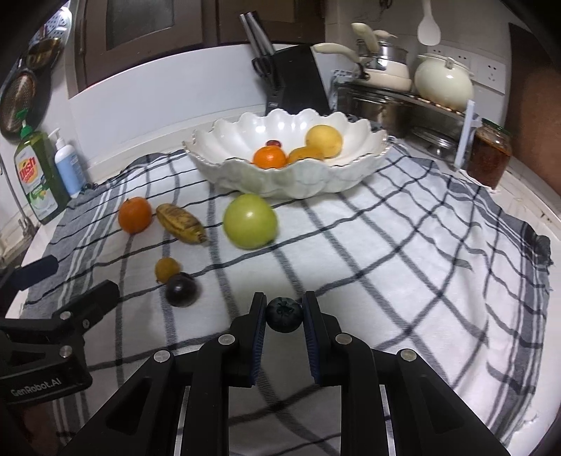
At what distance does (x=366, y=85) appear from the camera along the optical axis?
422 mm

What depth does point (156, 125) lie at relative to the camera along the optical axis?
1.366ft

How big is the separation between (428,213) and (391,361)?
240 mm

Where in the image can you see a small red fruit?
(274,142)

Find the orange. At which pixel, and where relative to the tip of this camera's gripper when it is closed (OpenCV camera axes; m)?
(135, 215), offset (-0.175, -0.067, 0.079)

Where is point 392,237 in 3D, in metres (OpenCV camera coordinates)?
(0.112, -0.004, 0.203)

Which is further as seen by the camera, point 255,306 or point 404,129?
point 404,129

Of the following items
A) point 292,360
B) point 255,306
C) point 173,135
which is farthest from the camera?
point 173,135

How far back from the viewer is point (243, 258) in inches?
7.49

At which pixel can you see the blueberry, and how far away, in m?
[283, 313], 0.103 m

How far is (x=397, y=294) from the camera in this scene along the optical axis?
156mm

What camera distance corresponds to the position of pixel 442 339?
0.12 meters

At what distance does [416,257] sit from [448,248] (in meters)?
0.05

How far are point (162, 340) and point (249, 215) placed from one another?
0.399 ft

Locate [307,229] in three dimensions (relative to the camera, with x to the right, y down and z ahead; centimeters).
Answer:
(2.4, -1.2, 21.6)

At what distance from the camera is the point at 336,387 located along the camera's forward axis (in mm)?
109

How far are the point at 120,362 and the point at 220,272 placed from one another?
12.1cm

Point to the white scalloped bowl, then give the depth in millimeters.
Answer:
(245, 172), 188 millimeters

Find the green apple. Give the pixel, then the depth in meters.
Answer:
(250,220), 0.173 meters

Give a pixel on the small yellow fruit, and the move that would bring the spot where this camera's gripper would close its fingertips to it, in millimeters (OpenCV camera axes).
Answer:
[167, 268], offset (-99, -14, 34)

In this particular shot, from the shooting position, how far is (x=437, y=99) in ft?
1.05

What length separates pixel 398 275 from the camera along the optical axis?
0.552ft

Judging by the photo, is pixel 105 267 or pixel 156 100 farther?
pixel 156 100
